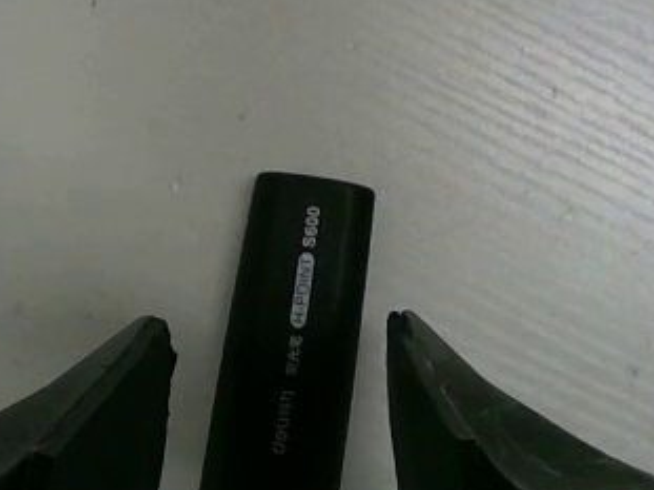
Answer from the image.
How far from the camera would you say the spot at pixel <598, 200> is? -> Approximately 0.172 m
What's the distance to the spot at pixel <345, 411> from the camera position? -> Approximately 0.164 m
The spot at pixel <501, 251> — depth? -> Approximately 0.172 m
